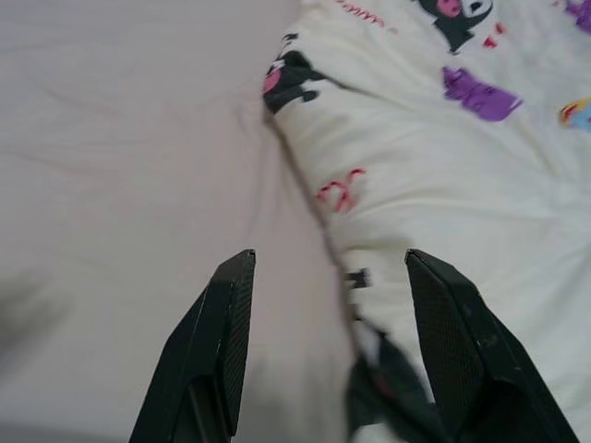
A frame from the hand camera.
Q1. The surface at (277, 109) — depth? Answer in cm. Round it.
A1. about 43 cm

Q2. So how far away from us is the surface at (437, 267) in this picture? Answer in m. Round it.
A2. about 0.10 m

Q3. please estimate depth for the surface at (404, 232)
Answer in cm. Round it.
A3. about 29 cm

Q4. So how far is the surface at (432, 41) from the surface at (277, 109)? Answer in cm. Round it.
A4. about 30 cm

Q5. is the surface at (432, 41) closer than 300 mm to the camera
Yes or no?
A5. no

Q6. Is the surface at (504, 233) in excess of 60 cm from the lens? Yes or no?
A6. no

